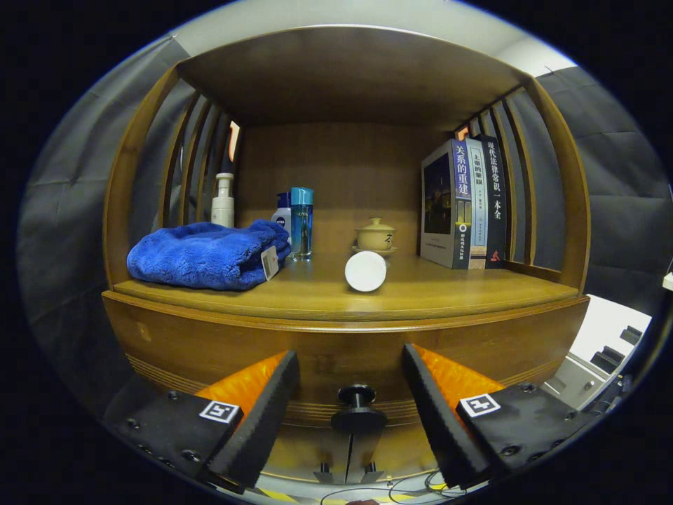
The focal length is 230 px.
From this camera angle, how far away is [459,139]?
0.462m

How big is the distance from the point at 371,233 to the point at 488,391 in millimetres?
376

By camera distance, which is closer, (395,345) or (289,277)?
(395,345)

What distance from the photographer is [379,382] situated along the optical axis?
0.460 feet

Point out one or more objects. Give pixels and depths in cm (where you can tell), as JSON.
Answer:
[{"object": "small lidded teacup", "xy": [375, 236], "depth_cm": 42.6}, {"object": "drawer", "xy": [342, 350], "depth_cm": 14.1}, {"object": "folded blue towel", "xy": [207, 254], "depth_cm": 18.4}, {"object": "bench", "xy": [454, 291], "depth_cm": 20.9}, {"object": "dark round knob", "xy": [357, 396]}, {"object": "pale pump bottle", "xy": [223, 200], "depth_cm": 39.7}]

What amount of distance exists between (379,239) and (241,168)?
15.54 inches

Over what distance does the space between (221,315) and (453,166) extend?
0.391m

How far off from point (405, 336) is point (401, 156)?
50.9cm

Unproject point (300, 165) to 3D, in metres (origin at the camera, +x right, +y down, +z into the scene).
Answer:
(-0.088, -0.239, 0.508)

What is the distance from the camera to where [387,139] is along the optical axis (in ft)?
1.637

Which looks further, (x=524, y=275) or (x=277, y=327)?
(x=524, y=275)

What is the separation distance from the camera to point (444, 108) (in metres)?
0.368

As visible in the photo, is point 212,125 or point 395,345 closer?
point 395,345

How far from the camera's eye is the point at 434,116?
16.40 inches

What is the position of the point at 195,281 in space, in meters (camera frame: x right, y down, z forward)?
(-0.131, 0.029, 0.184)

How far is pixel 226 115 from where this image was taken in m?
0.378

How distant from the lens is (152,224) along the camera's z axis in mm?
253

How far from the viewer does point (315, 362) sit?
0.142 meters
